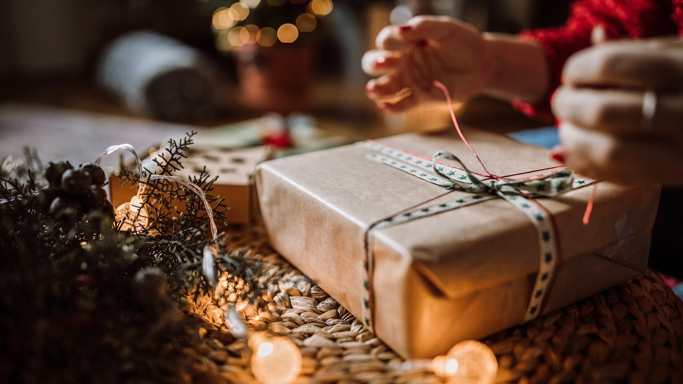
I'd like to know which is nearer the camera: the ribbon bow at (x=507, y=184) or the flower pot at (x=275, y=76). the ribbon bow
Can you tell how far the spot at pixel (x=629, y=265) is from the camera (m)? 0.486 m
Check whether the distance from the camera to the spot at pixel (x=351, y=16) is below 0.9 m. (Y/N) N
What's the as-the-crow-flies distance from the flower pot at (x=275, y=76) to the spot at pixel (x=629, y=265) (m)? 0.932 m
